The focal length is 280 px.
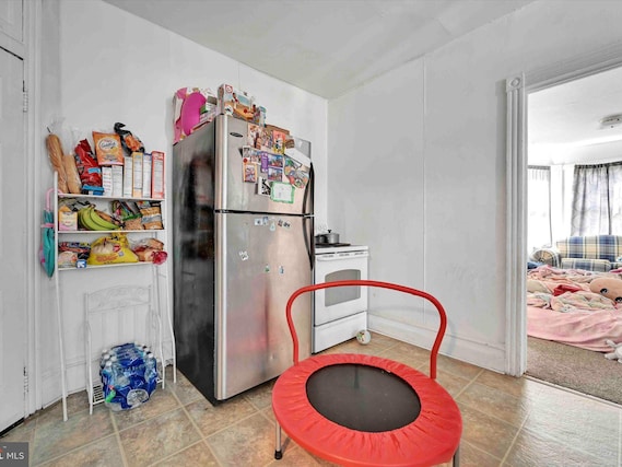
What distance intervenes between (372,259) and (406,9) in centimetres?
216

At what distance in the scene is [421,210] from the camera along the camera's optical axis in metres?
2.67

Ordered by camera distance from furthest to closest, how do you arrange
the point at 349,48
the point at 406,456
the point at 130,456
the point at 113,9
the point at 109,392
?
the point at 349,48 > the point at 113,9 > the point at 109,392 > the point at 130,456 > the point at 406,456

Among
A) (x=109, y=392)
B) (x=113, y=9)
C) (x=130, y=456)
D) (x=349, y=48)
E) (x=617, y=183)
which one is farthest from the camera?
(x=617, y=183)

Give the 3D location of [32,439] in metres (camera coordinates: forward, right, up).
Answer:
(1.40, -1.45, -1.07)

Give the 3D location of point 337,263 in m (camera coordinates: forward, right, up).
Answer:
(2.63, 0.24, -0.28)

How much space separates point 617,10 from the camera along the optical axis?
5.80ft

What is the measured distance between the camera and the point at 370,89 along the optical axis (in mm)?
3068

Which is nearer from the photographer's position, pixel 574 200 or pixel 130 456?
pixel 130 456

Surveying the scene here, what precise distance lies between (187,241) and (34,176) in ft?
3.04

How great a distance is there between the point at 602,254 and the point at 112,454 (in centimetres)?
684

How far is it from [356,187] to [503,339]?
6.37 ft

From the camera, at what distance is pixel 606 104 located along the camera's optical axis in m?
3.57

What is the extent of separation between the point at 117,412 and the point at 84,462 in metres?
0.37

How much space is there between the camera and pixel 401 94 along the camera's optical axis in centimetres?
279

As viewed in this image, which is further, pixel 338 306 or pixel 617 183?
pixel 617 183

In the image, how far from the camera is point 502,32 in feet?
7.15

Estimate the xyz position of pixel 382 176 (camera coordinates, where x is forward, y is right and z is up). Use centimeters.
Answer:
(298, 75, 60)

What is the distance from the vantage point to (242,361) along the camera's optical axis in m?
1.78

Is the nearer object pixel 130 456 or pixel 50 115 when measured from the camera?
pixel 130 456

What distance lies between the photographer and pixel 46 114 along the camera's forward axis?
1.70 metres

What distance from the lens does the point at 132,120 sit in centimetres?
204

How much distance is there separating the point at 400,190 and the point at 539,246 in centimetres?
445
